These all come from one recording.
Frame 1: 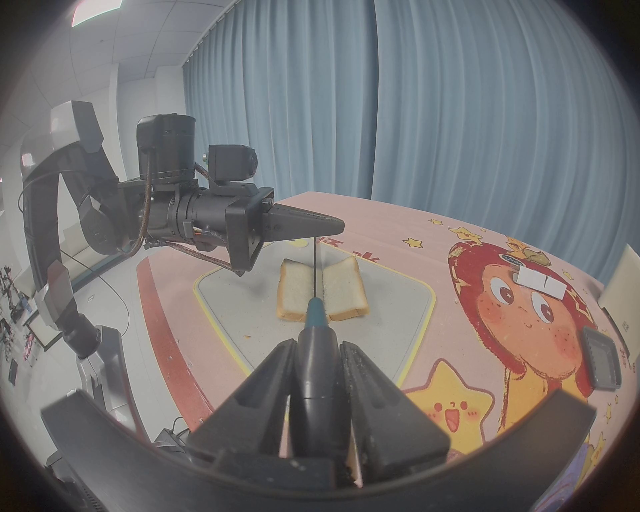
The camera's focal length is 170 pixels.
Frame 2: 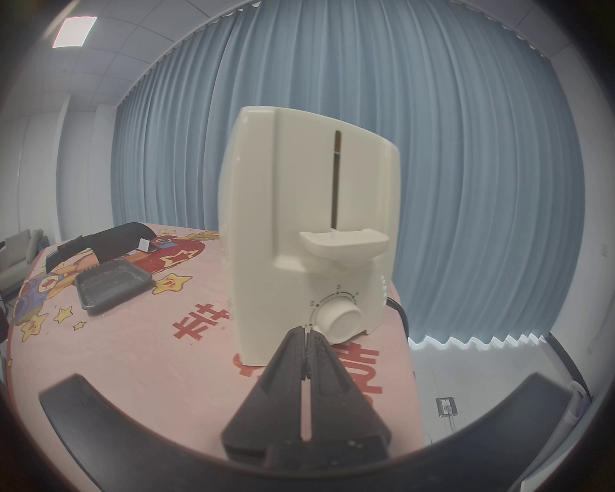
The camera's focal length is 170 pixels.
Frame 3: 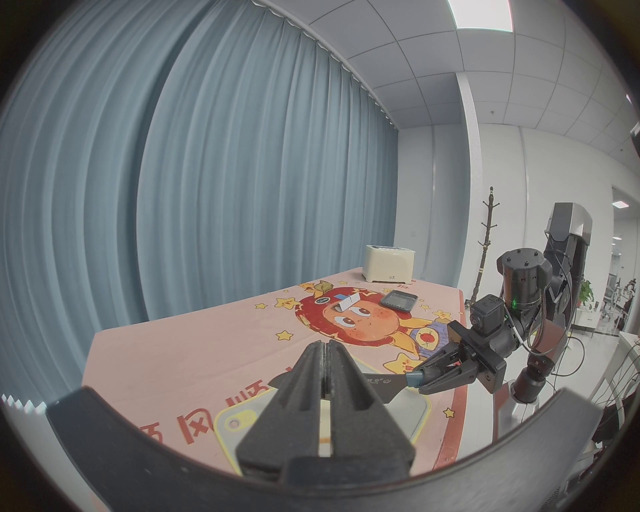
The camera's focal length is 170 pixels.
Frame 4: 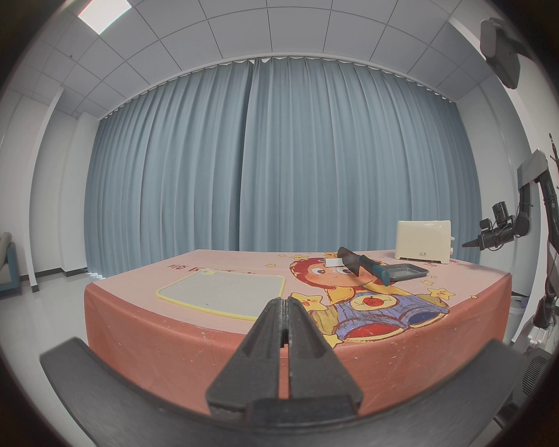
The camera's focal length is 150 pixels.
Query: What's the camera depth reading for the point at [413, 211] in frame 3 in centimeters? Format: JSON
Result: {"result_cm": 263.3}
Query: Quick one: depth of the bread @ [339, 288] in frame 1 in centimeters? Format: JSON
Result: {"result_cm": 17.5}
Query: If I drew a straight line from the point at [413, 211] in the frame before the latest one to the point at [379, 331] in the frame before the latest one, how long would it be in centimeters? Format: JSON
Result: {"result_cm": 279.3}
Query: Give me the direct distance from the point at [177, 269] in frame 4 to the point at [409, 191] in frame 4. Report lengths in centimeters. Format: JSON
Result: {"result_cm": 182.1}
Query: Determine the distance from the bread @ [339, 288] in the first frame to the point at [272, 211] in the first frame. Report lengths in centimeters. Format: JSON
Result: {"result_cm": 9.9}
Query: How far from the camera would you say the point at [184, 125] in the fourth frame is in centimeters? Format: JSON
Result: {"result_cm": 127.6}
